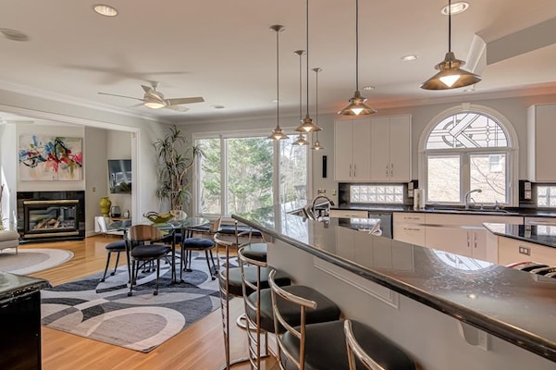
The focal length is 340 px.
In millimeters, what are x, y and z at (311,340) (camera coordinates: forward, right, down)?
(1357, 131, 615)

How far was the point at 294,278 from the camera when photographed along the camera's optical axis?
2318 millimetres

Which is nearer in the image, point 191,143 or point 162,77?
point 162,77

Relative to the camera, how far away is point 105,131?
8.56 meters

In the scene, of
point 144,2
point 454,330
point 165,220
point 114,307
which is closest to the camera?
point 454,330

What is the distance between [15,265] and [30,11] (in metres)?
4.55

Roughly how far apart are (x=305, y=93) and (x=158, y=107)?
83.6 inches

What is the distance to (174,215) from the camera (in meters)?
5.27

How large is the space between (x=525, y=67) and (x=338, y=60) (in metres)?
1.78

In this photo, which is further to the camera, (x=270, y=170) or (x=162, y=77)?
(x=270, y=170)

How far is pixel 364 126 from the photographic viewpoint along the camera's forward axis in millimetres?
5678

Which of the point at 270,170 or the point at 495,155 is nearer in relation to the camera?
the point at 495,155

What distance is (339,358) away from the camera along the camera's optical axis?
1243mm

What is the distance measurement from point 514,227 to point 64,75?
5144 millimetres

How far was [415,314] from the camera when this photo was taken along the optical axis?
4.02 feet

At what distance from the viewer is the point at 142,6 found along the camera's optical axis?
2.56 m

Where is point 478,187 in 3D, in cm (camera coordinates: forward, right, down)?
(530, 307, 4)

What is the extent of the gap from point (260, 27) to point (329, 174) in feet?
12.2

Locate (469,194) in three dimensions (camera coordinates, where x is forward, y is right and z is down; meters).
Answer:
(5.24, 2.89, 0.15)

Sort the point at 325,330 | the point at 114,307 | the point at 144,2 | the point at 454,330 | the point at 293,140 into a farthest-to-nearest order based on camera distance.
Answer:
the point at 293,140 → the point at 114,307 → the point at 144,2 → the point at 325,330 → the point at 454,330

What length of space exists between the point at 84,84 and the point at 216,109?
2282mm

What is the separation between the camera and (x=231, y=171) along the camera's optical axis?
23.8 feet

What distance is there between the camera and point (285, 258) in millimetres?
2457
